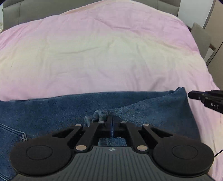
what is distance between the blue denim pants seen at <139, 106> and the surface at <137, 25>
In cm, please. 45.3
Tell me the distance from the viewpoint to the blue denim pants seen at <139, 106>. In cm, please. 19.4
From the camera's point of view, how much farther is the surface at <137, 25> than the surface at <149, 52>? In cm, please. 9.8
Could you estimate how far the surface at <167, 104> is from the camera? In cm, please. 20.4
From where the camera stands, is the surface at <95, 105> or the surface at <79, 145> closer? surface at <79, 145>
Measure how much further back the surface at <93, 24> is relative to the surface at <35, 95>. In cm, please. 21.9
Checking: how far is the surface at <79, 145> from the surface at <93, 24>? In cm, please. 49.9
